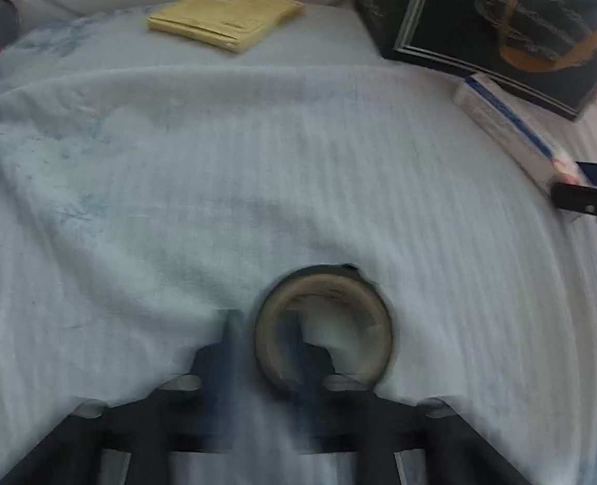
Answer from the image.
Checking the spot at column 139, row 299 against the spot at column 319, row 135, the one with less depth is the spot at column 139, row 299.
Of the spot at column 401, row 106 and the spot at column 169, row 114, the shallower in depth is the spot at column 169, row 114.
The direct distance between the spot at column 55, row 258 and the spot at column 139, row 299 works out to 5.1 centimetres.
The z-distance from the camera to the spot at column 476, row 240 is 15.8 centimetres.
